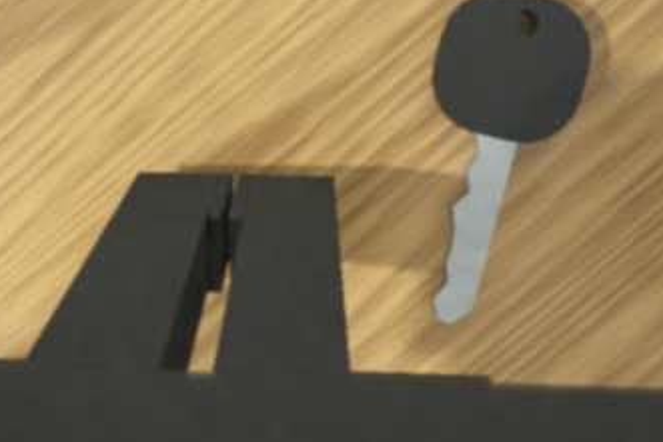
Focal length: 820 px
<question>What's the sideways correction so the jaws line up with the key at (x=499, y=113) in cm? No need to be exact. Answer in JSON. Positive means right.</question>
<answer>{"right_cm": 4}</answer>
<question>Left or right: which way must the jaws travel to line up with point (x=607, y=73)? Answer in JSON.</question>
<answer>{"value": "right"}</answer>
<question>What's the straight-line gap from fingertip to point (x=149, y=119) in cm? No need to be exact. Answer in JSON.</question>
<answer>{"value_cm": 2}</answer>
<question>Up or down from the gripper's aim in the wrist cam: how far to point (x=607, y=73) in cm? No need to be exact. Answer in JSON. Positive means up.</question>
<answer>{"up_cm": 2}</answer>
